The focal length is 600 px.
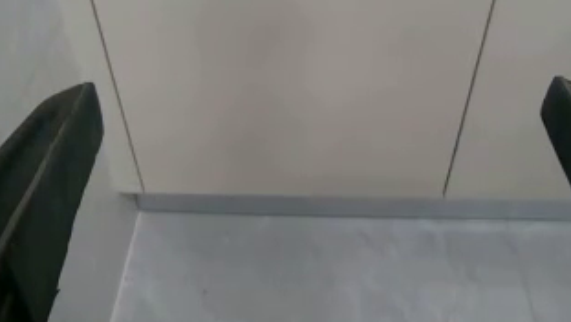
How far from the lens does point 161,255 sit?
85.2 cm

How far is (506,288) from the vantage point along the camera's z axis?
2.699 ft

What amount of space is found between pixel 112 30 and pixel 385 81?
0.288 m

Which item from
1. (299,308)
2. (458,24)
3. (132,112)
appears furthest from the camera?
(299,308)

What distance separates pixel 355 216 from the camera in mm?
886

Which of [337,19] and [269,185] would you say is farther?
[269,185]

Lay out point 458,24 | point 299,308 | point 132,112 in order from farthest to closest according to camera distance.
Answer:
point 299,308 > point 132,112 > point 458,24

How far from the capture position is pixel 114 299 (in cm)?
80.0

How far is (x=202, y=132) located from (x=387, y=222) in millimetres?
327

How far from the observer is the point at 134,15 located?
58.9 cm

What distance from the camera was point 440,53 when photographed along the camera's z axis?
61.0 centimetres

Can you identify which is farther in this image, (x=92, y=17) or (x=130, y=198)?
(x=130, y=198)

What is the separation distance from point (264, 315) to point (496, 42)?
44.7cm

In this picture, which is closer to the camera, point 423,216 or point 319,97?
point 319,97

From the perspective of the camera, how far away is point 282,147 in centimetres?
71.6

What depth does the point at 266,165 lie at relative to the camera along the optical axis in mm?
739

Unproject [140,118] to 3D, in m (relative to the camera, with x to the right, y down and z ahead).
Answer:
(-0.168, -0.051, 0.690)

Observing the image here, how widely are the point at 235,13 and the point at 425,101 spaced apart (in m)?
0.229

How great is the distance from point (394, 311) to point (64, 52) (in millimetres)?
518

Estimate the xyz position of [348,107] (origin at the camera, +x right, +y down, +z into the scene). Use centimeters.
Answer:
(6.9, -6.1, 66.6)

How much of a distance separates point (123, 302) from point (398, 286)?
0.367 metres

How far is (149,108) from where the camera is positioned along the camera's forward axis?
68.0 centimetres

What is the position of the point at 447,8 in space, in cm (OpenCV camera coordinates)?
(15.5, -14.8, 57.2)
